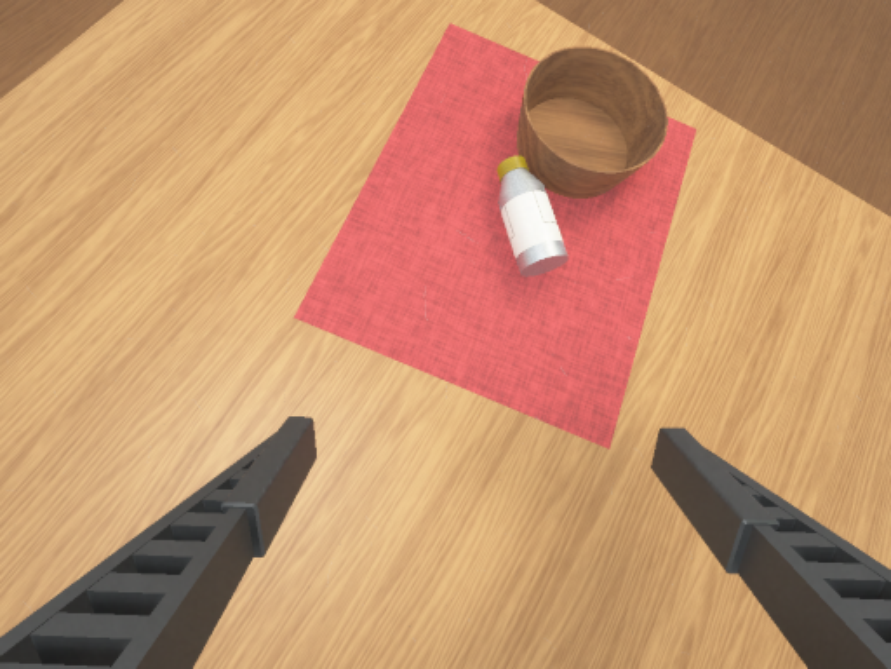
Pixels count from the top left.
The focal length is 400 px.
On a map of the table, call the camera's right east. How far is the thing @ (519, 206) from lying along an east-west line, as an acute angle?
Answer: ~75°
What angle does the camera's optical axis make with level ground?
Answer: ~75°
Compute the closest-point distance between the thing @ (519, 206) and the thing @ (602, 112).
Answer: ~0.9 cm
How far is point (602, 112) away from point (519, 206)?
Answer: ~19.7 cm
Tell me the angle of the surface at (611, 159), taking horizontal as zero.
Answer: ~0°
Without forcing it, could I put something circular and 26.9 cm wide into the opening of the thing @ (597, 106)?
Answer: no
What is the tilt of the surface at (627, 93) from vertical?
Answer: ~9°
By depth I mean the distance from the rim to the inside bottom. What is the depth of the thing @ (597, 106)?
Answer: ~5.5 cm
